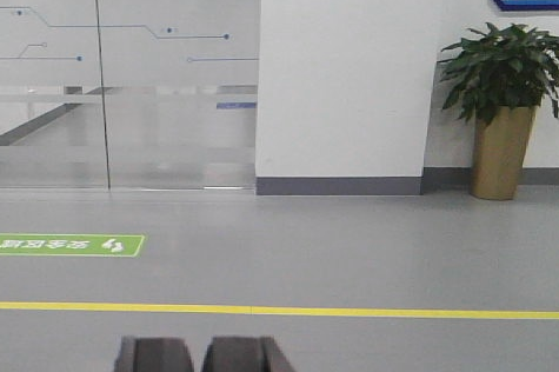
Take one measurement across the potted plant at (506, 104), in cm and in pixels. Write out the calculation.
Physical span ≈ 93.4 cm
Opposite edges: (506, 28), (506, 198)
Apparent span = 198 - 28 = 170 px
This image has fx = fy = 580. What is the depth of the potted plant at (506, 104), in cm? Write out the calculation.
Depth = focal length · physical span / apparent span = 580 · 93.4 / 170 = 318.7 cm
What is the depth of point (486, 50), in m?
3.09
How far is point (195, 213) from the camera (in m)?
3.19
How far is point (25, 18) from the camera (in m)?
3.37
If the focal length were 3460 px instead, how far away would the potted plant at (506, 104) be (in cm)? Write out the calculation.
Depth = focal length · physical span / apparent span = 3460 · 93.4 / 170 = 1901.0 cm
